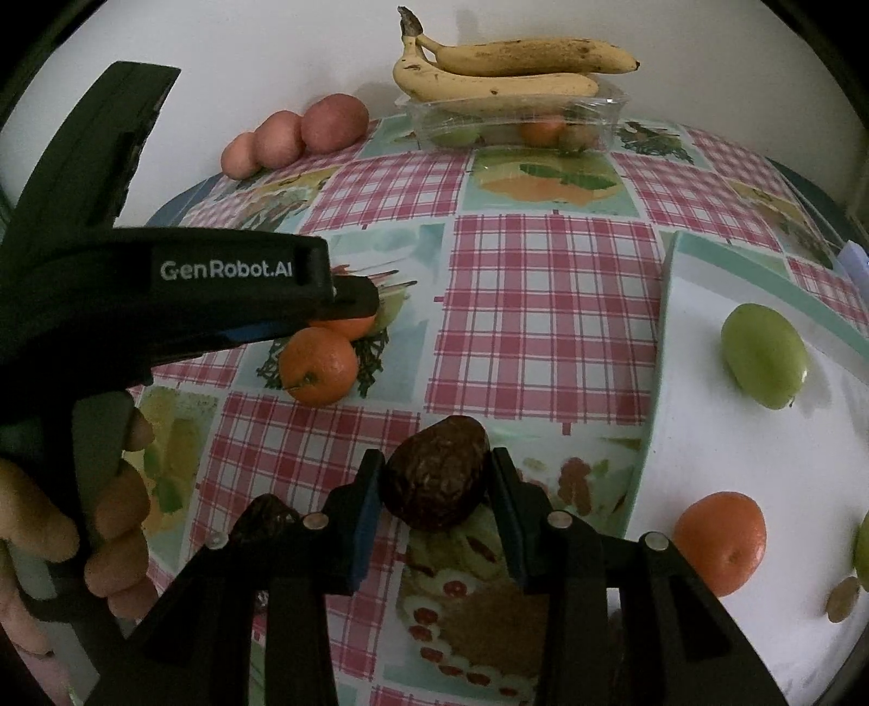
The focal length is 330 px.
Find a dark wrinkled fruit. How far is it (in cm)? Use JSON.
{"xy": [433, 476], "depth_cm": 10.4}
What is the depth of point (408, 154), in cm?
26.0
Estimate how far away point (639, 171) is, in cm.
18.9
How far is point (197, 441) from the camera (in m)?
0.17
